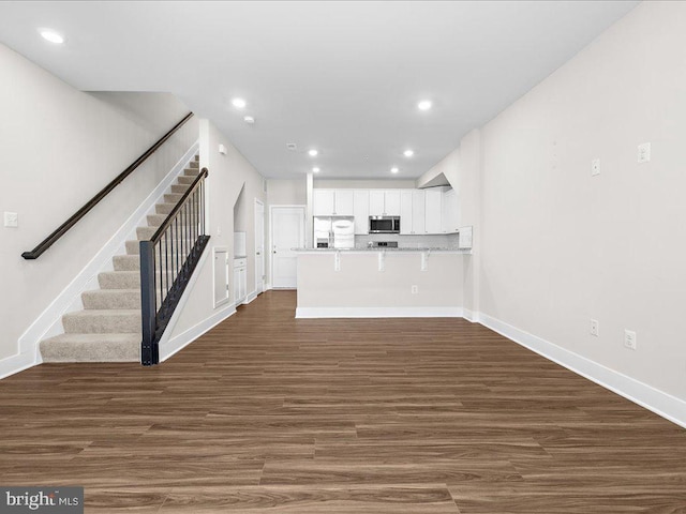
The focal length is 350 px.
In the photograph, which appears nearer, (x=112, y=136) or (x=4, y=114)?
(x=4, y=114)

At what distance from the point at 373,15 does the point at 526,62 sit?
1578 millimetres

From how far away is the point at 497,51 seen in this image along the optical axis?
2939 mm

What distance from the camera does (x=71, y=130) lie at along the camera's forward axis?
11.7ft

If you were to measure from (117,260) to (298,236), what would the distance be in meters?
4.83

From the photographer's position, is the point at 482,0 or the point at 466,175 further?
the point at 466,175

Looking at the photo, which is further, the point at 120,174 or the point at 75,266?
the point at 120,174

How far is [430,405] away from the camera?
7.56ft

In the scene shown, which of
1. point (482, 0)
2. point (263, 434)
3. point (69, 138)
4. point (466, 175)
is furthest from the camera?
point (466, 175)

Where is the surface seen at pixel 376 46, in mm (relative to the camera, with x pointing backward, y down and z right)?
(-2848, -1738, 279)

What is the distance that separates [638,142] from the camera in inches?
93.6

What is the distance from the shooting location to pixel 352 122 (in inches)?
182

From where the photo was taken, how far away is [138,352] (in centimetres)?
323

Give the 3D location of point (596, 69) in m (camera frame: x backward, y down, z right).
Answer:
(-2.75, -1.50, 2.02)

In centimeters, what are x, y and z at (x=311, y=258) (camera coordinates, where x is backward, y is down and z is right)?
(-542, 3, -50)

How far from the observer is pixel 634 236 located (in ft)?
7.89

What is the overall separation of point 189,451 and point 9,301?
2.38 meters

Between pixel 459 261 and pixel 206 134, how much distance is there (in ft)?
13.5

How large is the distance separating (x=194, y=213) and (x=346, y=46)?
2.71m

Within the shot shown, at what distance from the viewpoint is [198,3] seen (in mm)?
2350

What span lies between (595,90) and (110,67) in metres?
4.25

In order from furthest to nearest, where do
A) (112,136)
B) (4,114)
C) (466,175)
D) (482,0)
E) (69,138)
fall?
(466,175) > (112,136) > (69,138) > (4,114) > (482,0)

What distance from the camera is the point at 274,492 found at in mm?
1484
